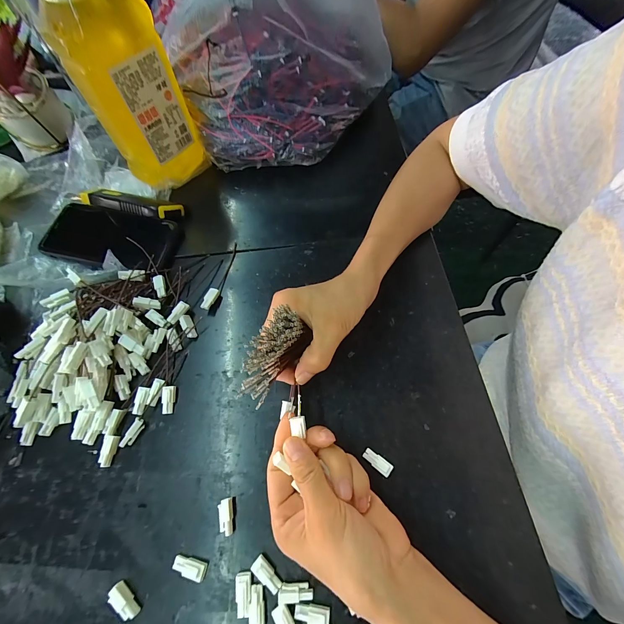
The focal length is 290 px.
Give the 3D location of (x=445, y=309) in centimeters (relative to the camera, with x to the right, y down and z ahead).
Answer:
(14.1, -0.2, 30.9)

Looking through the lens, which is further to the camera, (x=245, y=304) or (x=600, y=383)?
(x=245, y=304)

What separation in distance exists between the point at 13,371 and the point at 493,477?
0.448 m

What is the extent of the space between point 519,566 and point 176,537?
0.265m

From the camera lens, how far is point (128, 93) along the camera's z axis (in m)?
0.303

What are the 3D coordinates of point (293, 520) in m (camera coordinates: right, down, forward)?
(-0.013, 0.142, 0.196)

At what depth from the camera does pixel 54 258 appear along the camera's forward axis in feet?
1.126

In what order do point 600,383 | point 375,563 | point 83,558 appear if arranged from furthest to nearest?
1. point 83,558
2. point 600,383
3. point 375,563

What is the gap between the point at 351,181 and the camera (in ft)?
1.302

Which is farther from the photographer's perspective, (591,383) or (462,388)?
(462,388)

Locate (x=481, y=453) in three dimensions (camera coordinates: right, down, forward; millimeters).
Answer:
(146, 123, 249)

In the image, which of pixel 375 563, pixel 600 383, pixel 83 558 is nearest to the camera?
pixel 375 563

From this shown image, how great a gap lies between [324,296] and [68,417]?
25.9 cm

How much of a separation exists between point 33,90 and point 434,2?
24.85 inches

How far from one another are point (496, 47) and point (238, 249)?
2.466ft

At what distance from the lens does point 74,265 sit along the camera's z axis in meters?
0.342

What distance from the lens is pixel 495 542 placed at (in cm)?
22.3

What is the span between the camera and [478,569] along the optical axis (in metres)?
0.214

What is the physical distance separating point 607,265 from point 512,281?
0.467 m

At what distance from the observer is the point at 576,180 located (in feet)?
0.739

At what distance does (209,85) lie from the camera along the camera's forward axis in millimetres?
353

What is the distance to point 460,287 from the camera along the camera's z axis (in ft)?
3.869

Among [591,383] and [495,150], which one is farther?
[495,150]
